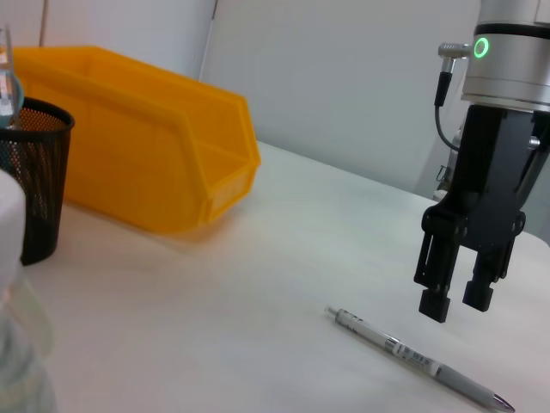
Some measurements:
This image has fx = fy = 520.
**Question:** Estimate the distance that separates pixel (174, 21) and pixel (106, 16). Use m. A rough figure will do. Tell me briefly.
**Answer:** Straight-line distance, pixel (174, 21) to pixel (106, 16): 0.17 m.

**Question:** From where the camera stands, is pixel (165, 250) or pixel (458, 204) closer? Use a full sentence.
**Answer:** When pixel (165, 250) and pixel (458, 204) are compared by distance to the camera, the closer is pixel (458, 204).

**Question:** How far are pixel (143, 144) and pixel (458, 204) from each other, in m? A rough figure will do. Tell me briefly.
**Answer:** The distance from pixel (143, 144) to pixel (458, 204) is 0.25 m.

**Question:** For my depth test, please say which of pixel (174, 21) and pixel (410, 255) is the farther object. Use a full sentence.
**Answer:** Between pixel (174, 21) and pixel (410, 255), the greater distance from the camera belongs to pixel (174, 21).

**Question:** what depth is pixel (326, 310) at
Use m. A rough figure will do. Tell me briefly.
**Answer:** The camera's distance to pixel (326, 310) comes out to 0.44 m.

